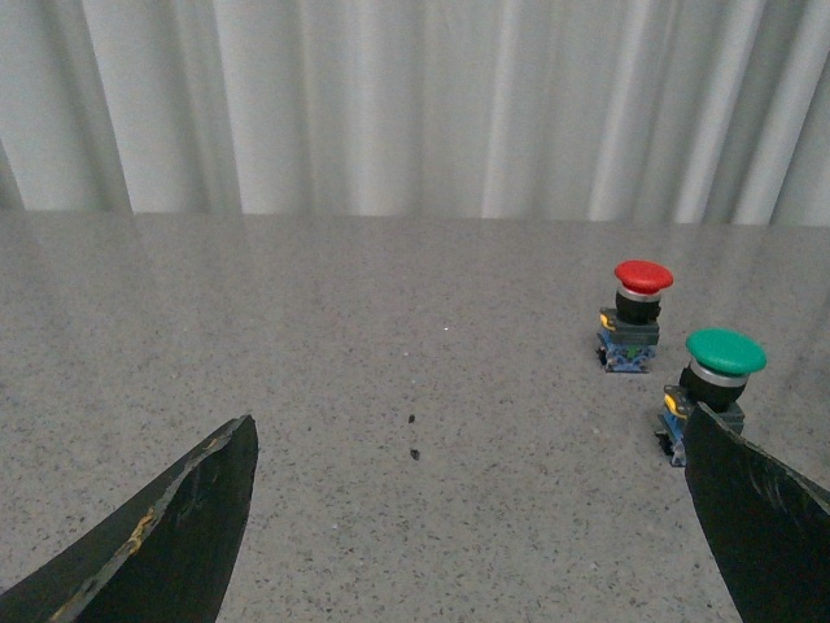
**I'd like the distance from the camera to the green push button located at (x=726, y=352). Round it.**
27 centimeters

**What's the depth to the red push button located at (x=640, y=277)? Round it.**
35 centimeters

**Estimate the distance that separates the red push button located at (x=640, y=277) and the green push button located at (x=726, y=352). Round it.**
9 centimeters

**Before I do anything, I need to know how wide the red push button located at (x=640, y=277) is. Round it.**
4 centimeters

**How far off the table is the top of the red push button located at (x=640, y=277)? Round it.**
8 centimeters

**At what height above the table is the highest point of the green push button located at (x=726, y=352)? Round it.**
7 centimeters

